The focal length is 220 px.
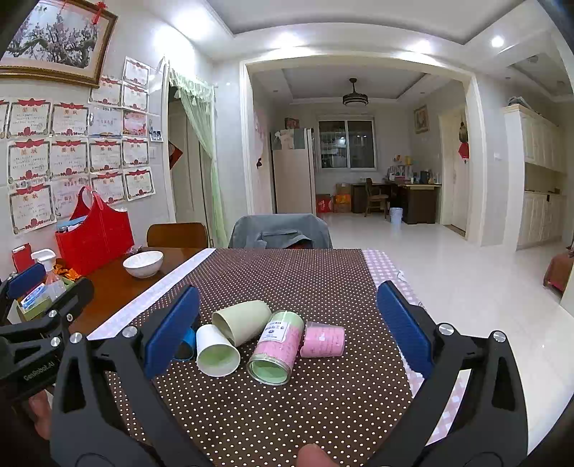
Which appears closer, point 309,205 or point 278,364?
point 278,364

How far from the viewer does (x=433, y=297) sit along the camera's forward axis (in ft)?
4.85

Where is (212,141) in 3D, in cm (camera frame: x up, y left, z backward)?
(91.2, 85.5, -230.8)

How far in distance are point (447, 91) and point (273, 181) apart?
144.02 inches

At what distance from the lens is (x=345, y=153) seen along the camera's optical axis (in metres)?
4.87

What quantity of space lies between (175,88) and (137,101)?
0.61m

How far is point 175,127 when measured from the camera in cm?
219.3

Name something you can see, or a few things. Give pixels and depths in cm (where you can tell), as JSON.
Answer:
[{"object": "tiled floor", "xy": [466, 287], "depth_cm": 147.8}, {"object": "white cup", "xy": [215, 350], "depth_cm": 31.3}, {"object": "blue cup", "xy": [184, 346]}, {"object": "small pink cup", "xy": [322, 340], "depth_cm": 32.1}]

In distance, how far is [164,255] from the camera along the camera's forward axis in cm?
87.3

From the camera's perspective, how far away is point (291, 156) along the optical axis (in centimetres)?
386.7

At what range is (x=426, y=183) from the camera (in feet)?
11.45

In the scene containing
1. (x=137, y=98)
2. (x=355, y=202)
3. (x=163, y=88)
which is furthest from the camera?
(x=355, y=202)

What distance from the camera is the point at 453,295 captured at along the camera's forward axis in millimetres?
1433

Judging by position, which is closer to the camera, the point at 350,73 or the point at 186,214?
the point at 186,214

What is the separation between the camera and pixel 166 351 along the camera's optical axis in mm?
71

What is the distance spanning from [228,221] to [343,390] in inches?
97.39

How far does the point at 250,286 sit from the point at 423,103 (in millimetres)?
4802

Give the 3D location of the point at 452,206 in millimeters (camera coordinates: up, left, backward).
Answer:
(292, -3007, -3246)
